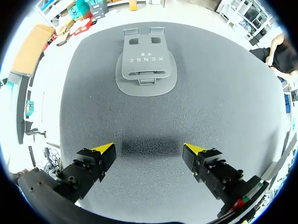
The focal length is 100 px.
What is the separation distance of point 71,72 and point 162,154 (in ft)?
0.645

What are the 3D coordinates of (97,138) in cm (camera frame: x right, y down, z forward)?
(-6.9, 3.8, 11.4)

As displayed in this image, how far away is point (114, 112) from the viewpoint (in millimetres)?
118

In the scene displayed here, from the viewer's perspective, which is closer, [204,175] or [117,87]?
[204,175]

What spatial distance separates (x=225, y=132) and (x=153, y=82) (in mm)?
131

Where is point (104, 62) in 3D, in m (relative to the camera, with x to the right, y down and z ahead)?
(-0.070, -0.072, 0.127)

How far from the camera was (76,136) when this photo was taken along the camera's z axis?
0.372 ft

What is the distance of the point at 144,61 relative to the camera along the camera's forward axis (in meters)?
0.105

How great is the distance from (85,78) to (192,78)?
0.524ft

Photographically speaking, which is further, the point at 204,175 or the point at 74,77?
the point at 74,77

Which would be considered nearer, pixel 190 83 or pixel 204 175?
pixel 204 175

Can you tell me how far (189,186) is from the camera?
10.6 centimetres

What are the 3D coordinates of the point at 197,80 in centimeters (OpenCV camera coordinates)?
(6.7, -4.2, 12.4)

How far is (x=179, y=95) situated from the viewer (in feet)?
0.397

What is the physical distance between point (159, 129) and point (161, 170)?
0.056 metres

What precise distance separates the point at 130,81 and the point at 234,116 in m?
0.171

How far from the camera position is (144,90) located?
121 millimetres

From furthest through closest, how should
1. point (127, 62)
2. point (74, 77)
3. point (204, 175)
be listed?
point (74, 77) → point (127, 62) → point (204, 175)

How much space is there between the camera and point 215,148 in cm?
11.3

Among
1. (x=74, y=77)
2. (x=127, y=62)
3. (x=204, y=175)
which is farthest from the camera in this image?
(x=74, y=77)

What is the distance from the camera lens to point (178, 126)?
4.59 inches

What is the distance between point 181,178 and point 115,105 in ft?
0.446

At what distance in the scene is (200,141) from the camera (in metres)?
0.114
